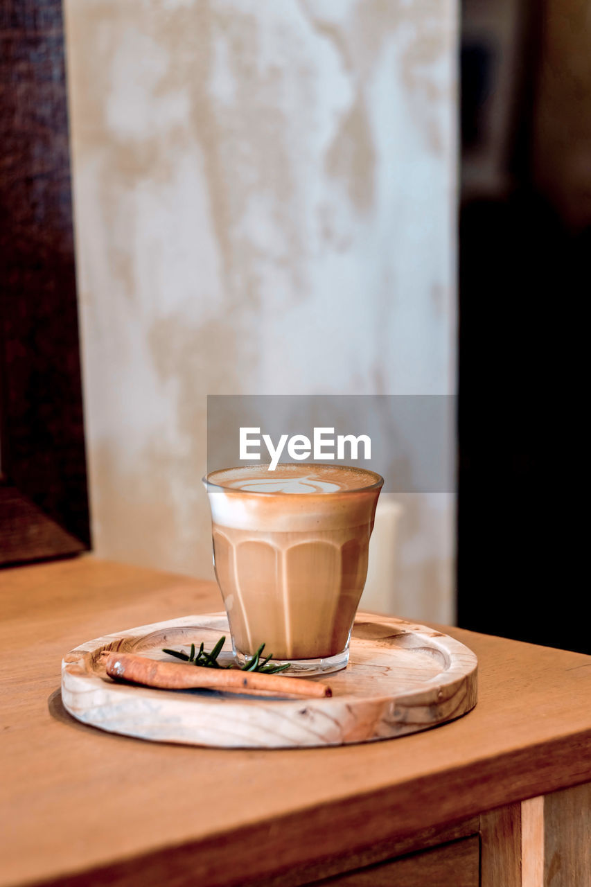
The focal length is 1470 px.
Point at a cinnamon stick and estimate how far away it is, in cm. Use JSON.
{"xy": [208, 678], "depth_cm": 66.8}
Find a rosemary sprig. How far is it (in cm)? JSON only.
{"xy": [217, 651], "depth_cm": 70.3}
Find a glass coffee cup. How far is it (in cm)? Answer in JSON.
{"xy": [292, 559], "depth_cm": 69.5}
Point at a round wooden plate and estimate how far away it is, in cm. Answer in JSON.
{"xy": [356, 709], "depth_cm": 62.6}
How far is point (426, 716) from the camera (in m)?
0.645
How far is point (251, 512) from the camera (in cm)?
69.7
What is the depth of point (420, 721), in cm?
64.4
